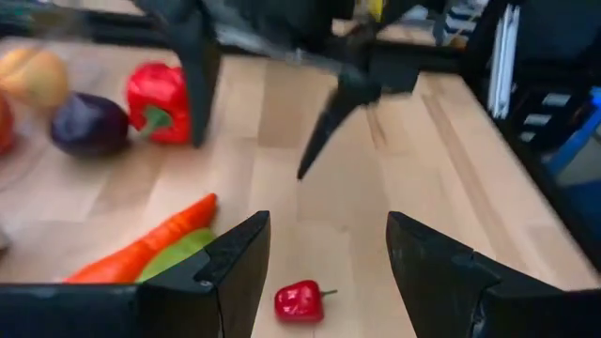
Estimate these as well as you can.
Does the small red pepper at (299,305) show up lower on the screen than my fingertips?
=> Yes.
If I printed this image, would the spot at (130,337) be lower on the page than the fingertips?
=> Yes.
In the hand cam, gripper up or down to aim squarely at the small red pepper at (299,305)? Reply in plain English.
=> Move the hand down.
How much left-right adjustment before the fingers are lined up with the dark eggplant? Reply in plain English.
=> Just about 21.1 centimetres left.
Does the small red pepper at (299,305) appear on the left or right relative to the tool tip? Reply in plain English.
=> I'm going with left.
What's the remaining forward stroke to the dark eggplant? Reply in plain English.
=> 18.5 centimetres along the approach axis.
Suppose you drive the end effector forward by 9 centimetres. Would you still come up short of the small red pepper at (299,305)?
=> no
